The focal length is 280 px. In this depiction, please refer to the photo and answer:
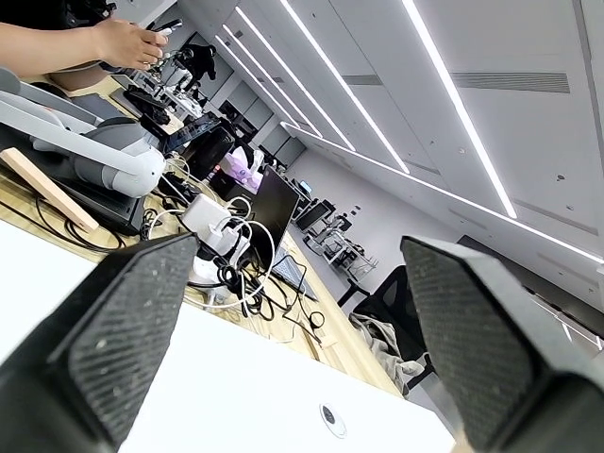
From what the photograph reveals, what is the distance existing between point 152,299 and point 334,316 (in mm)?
980

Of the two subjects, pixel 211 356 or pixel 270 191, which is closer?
pixel 211 356

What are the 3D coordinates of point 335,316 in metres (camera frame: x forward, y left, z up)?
(1.010, -0.127, -0.294)

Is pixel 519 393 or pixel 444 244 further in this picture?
pixel 444 244

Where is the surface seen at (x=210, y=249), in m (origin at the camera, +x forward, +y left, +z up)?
(0.542, 0.168, -0.030)

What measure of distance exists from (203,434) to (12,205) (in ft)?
1.127

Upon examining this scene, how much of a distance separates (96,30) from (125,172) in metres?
0.334

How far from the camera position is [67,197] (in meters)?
0.385

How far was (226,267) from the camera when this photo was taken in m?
0.521

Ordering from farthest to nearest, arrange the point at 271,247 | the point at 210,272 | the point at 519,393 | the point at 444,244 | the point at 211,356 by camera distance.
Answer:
the point at 271,247, the point at 210,272, the point at 211,356, the point at 444,244, the point at 519,393

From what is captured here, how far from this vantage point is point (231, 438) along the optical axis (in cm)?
30.3

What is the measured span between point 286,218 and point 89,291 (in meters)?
0.772

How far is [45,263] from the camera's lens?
30.3 cm

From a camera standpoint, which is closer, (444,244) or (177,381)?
(444,244)

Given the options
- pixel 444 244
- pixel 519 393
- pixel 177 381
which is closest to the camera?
pixel 519 393

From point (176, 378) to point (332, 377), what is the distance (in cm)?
36.6

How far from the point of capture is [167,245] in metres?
0.079

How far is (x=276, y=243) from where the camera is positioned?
834mm

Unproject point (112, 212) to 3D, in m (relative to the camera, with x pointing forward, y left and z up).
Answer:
(0.441, 0.286, 0.032)

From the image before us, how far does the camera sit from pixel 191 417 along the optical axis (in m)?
0.286

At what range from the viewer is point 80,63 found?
1.758 feet

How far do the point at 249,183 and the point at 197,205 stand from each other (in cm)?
67.4

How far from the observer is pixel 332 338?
779 mm
